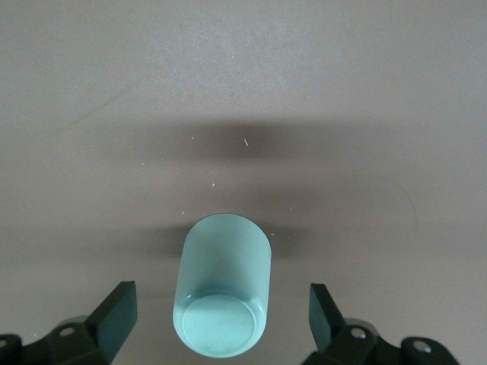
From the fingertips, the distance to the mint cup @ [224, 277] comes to 1.0 centimeters.
